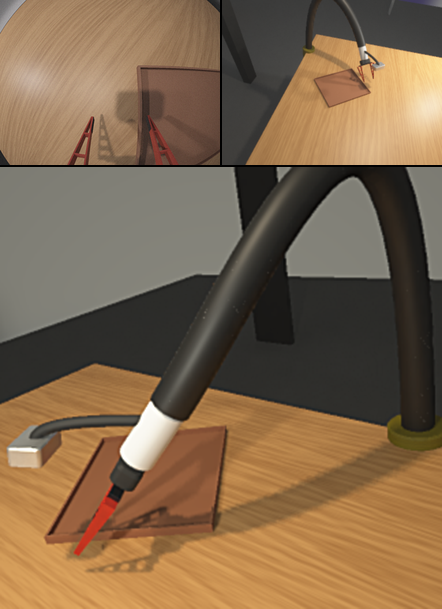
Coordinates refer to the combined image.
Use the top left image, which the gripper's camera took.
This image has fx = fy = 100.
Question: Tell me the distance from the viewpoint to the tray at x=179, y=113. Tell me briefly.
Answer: The z-distance from the camera to the tray at x=179, y=113 is 0.132 m.

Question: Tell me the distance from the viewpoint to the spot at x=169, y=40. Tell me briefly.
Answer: The z-distance from the camera to the spot at x=169, y=40 is 0.155 m.

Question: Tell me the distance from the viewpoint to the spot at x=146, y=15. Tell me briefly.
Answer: The z-distance from the camera to the spot at x=146, y=15 is 0.166 m.

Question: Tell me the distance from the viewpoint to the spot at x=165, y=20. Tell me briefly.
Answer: The z-distance from the camera to the spot at x=165, y=20 is 0.162 m.

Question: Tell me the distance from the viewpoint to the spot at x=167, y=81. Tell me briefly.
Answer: The z-distance from the camera to the spot at x=167, y=81 is 0.141 m.

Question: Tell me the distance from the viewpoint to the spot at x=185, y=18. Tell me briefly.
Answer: The z-distance from the camera to the spot at x=185, y=18 is 0.162 m.

